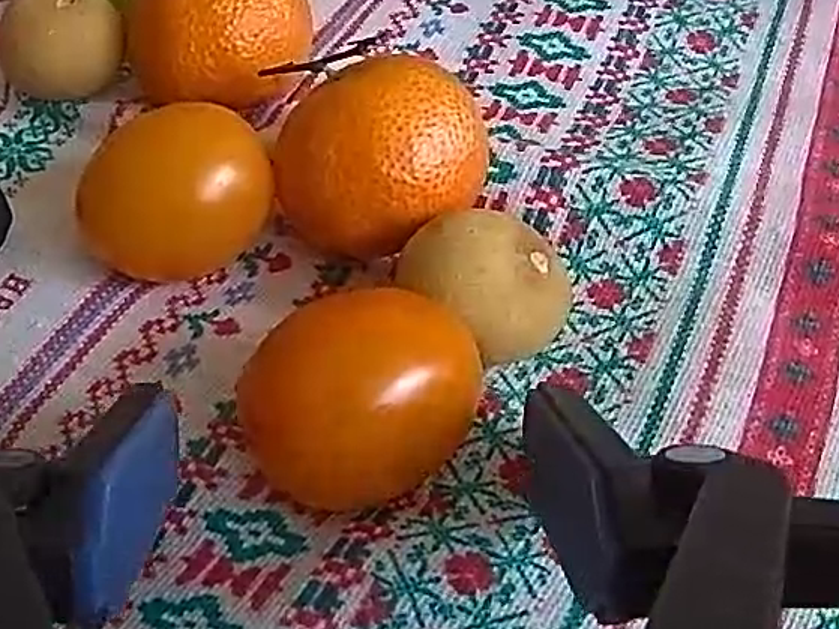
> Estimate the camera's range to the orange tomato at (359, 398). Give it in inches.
5.9in
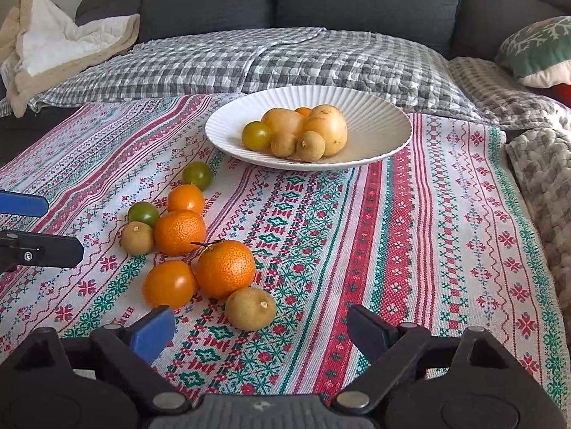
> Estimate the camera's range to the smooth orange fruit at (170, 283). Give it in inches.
7.1in
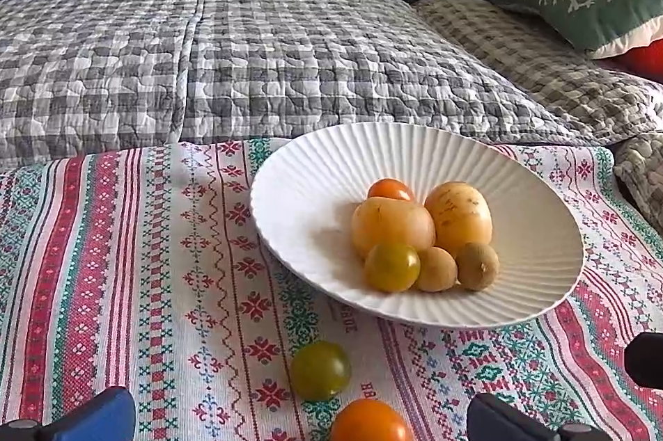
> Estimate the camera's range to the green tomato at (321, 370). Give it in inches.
9.5in
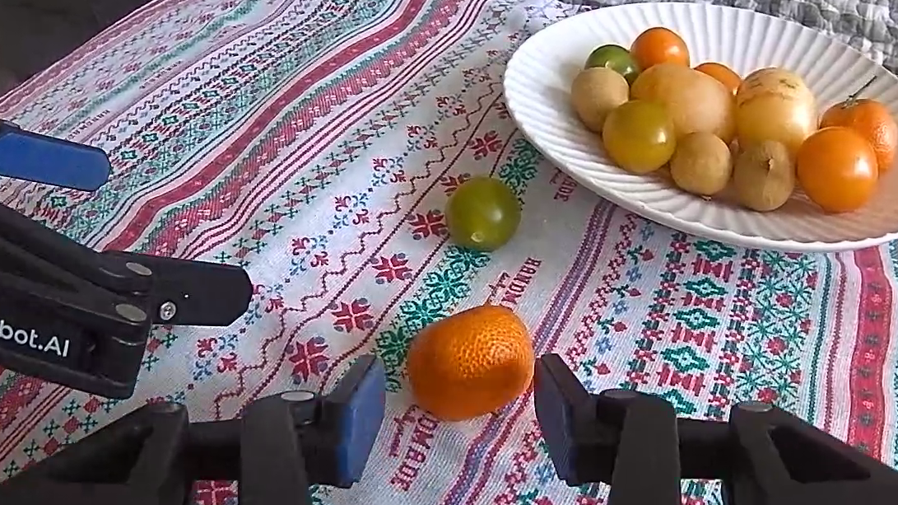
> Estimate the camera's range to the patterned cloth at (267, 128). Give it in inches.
12.3in
